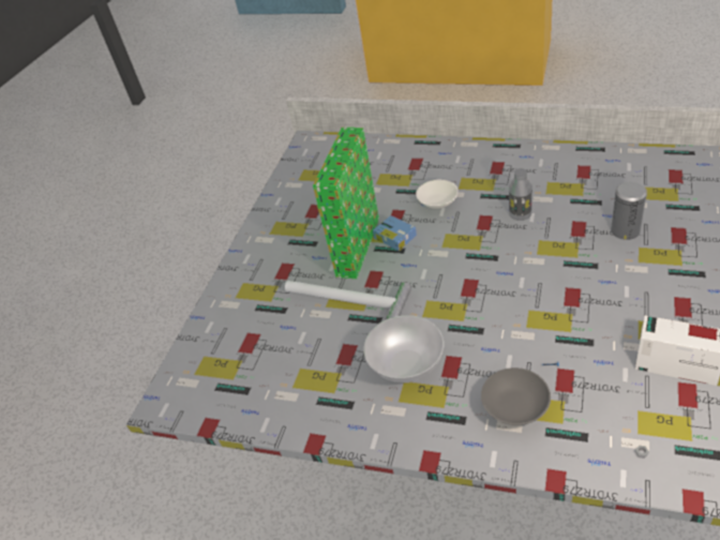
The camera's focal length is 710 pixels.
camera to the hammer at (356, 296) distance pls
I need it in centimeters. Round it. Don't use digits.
One hundred fifty-six centimetres.
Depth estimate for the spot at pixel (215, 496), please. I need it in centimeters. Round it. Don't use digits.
Two hundred seven centimetres.
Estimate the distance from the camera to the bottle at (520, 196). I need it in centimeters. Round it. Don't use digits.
One hundred sixty-four centimetres.
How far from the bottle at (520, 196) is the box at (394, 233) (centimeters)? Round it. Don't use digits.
Thirty-one centimetres.
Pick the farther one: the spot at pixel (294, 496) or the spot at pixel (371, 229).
The spot at pixel (294, 496).
